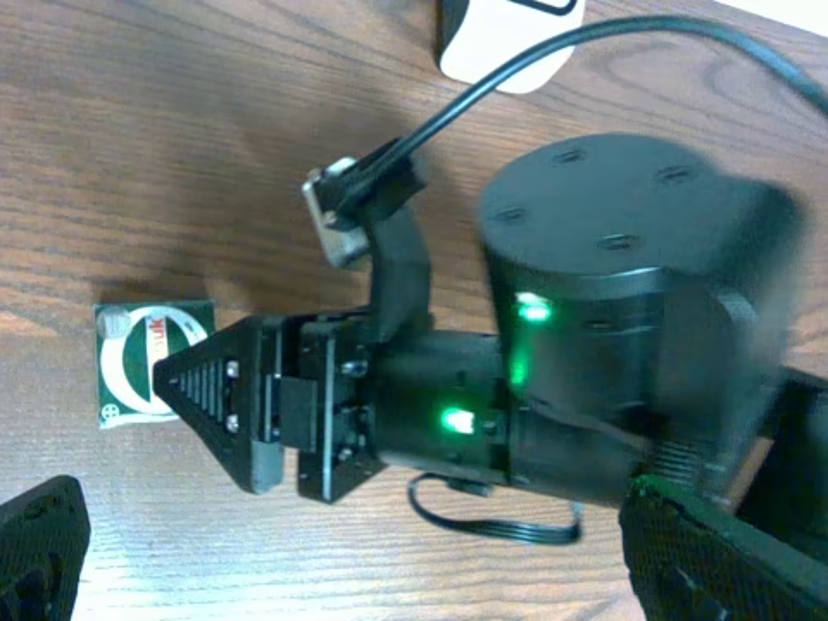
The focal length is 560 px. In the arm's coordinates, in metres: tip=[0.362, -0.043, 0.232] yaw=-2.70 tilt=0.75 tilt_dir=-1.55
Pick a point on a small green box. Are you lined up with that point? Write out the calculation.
Small green box: at (144, 330)
Spot straight below the gripper: (226, 465)
Gap right in the picture ≈ -0.032 m
Gap up in the picture ≈ 0.064 m
Picture right, in the arm's axes = (cos(yaw), sin(yaw)) = (cos(-2.70), sin(-2.70)) = (-0.904, -0.427)
Picture up, in the arm's axes = (-sin(yaw), cos(yaw)) = (0.427, -0.904)
Move = gap right * picture right + gap up * picture up = -0.032 * (-0.904, -0.427) + 0.064 * (0.427, -0.904) = (0.056, -0.044) m
New position = tip + move = (0.362, -0.043) + (0.056, -0.044) = (0.418, -0.087) m
Distance to move = sqrt(0.056^2 + (-0.044)^2) = 0.071 m
Lined up (within 0.02 m)? 0.071 >= 0.02, so no
